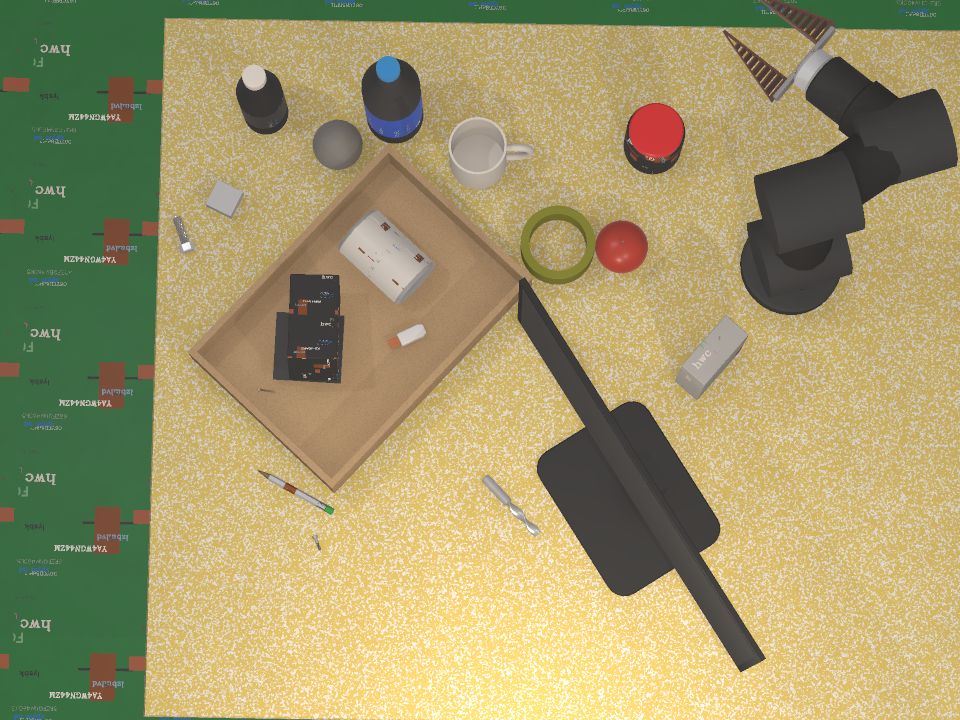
The ball located at x=337, y=144 appears at a camera distance of 14.7 feet.
In this image, the depth of the bolt located at x=183, y=236 is roughly 14.8 feet.
The straight-line distance between the bottle located at x=392, y=100 and the can located at x=386, y=256 is 0.7 feet.
The distance from the camera to the can located at x=386, y=256 is 14.6 feet.
Taking depth into account, the spot at x=358, y=255 and the ball located at x=337, y=144 are 0.5 feet apart.
The z-distance from the camera to the spot at x=442, y=208 is 14.8 feet.
In camera coordinates, the spot at x=199, y=340 has a depth of 14.5 feet.
Comparing the spot at x=72, y=657 and the spot at x=358, y=255, the smaller distance from the camera belongs to the spot at x=358, y=255.
